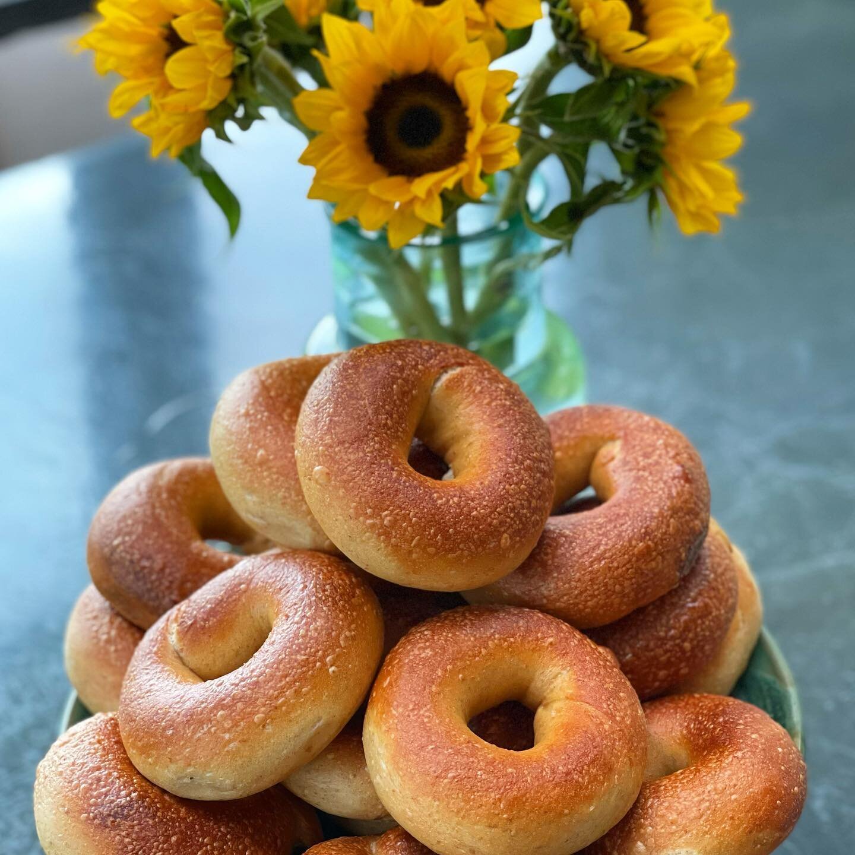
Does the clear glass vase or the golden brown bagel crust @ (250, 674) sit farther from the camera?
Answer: the clear glass vase
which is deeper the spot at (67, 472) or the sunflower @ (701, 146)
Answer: the spot at (67, 472)
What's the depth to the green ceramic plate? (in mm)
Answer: 773 mm
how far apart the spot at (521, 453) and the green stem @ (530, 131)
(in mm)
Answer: 171 mm
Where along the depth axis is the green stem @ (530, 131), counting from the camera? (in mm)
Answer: 794 mm
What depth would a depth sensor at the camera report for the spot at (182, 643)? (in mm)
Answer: 710 mm
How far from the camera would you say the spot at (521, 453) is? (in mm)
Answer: 714 mm
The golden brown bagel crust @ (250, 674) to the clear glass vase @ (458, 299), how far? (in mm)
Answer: 260 mm
